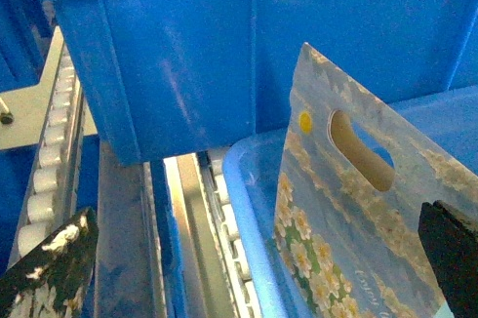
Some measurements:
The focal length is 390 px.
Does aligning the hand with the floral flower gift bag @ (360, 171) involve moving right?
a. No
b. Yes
b
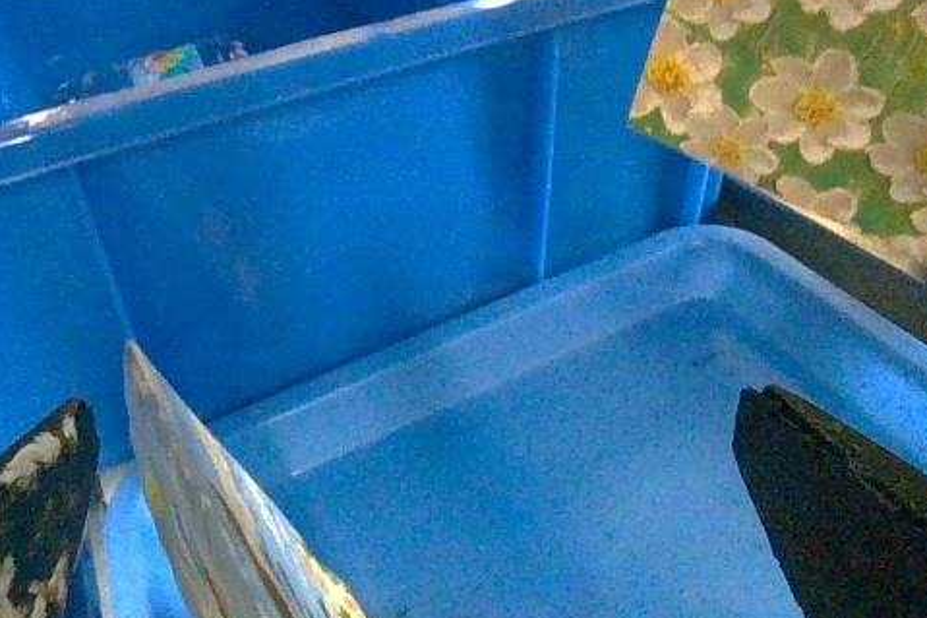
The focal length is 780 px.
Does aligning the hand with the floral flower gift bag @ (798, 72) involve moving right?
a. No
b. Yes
b
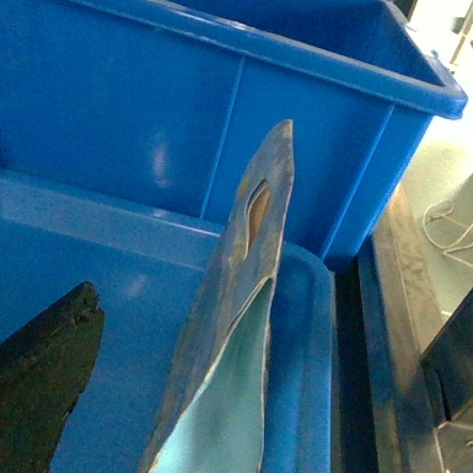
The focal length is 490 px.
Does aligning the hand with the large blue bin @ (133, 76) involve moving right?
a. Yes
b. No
b
